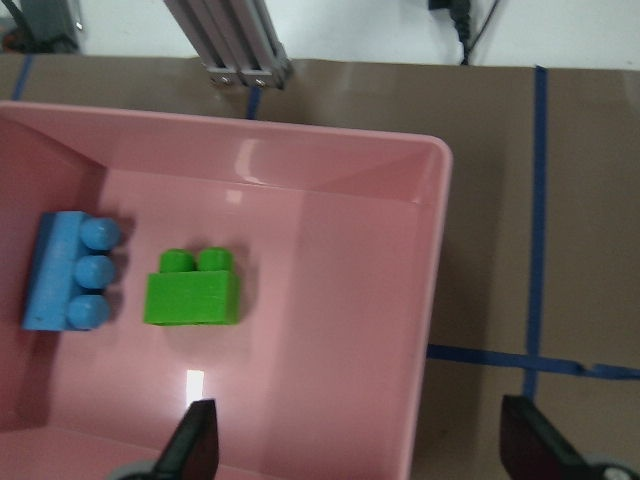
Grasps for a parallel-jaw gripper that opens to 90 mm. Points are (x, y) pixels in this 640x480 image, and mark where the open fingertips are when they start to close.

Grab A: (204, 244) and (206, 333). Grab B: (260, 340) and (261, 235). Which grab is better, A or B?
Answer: A

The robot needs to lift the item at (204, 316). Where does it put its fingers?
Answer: [[154, 326], [245, 259]]

